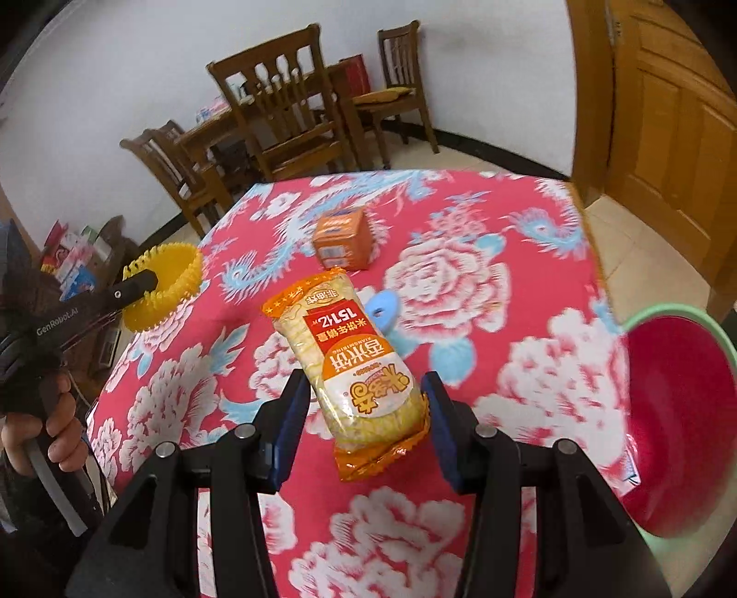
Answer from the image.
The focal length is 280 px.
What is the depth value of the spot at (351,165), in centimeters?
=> 115.2 cm
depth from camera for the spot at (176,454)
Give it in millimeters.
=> 59 mm
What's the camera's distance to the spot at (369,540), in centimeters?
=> 12.7 cm
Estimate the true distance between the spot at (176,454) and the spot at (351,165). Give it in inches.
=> 50.3 in
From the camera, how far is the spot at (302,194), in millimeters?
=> 421 mm
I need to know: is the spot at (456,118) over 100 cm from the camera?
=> yes
